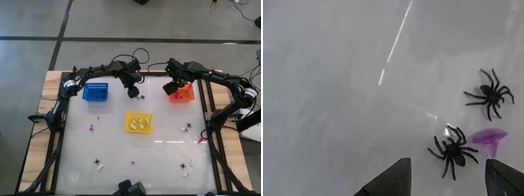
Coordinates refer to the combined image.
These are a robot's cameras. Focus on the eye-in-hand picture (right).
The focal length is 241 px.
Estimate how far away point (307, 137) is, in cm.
13.8
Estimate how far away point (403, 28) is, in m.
0.148
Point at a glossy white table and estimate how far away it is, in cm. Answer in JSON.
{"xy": [322, 102], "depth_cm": 13.9}
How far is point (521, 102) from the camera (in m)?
0.165
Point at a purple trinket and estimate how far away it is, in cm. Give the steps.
Position in the image: (490, 137)
Endpoints: (474, 133), (497, 145)
Size in the image = √((497 - 474)² + (145 - 133)²) = 26 px
Physical size ≈ 1.8 cm
Depth = focal length × physical size / size in the image = 241 × 1.8 / 26 = 16.7 cm
